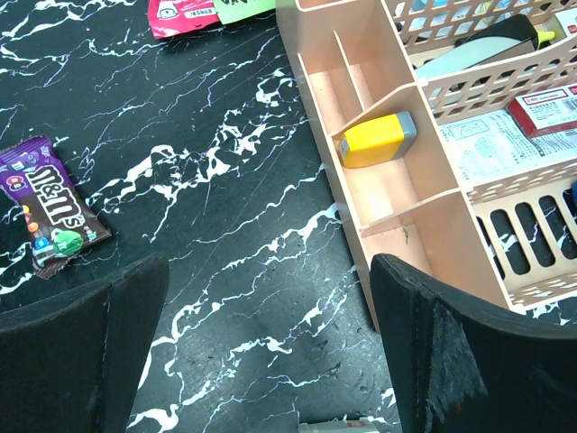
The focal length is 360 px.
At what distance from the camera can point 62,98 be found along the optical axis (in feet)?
1.11

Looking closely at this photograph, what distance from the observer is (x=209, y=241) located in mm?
305

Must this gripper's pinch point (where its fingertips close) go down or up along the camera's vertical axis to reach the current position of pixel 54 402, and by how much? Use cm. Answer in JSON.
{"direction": "down", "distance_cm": 2.2}

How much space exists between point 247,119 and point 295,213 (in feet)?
0.33

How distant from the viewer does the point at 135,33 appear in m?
0.36

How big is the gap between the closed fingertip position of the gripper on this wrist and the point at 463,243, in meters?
0.15

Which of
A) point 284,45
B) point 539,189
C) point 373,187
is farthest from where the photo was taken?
point 284,45

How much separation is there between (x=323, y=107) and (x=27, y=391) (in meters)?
0.30

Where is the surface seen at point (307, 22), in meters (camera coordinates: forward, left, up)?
(0.269, -0.014, 0.151)

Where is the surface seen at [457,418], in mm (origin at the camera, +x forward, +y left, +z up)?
(80, -38, -45)

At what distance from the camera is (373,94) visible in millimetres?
320

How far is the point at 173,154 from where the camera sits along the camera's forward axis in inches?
12.79

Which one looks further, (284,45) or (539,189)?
(284,45)

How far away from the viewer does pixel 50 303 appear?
8.8 cm

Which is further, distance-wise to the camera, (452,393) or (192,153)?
(192,153)

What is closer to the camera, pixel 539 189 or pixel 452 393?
pixel 452 393

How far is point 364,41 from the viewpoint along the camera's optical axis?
0.30 meters

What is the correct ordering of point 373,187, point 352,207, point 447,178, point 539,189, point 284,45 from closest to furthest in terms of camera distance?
point 447,178
point 352,207
point 373,187
point 539,189
point 284,45

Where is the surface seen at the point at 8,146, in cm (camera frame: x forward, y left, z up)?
(32.6, 26.1, 6.8)

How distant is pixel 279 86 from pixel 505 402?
0.33 m

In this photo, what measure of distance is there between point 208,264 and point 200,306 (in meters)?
0.04

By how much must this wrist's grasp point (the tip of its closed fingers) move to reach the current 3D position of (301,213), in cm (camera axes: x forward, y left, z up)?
(16.3, -1.9, 2.2)

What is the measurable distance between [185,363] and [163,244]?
99 mm

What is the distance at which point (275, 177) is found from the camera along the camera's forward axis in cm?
32.0

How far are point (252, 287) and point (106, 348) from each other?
0.20m

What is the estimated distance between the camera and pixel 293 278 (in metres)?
0.30

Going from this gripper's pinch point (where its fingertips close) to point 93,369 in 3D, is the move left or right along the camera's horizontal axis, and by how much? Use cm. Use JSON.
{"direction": "left", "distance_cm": 4.2}
